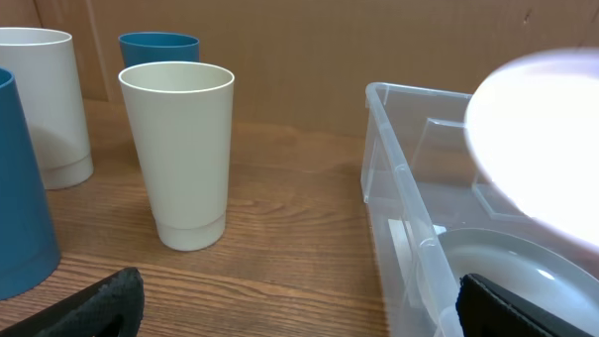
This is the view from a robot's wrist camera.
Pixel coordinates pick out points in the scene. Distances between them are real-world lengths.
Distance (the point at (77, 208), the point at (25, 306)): 12.7cm.
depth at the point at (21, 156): 23.6cm.
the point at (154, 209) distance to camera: 30.2cm.
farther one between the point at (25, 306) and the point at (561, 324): The point at (25, 306).
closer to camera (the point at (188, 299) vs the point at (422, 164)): The point at (188, 299).
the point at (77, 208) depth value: 36.1cm.
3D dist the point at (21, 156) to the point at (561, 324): 31.2cm.
